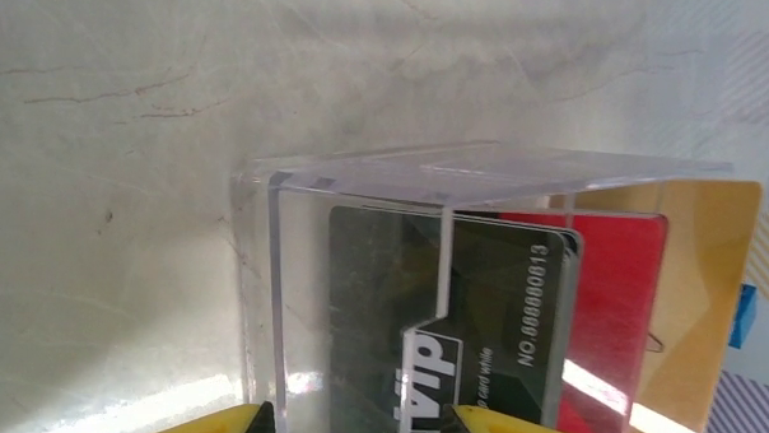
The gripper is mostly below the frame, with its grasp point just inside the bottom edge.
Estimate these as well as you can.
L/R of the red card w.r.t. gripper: Right
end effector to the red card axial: 0.04 metres
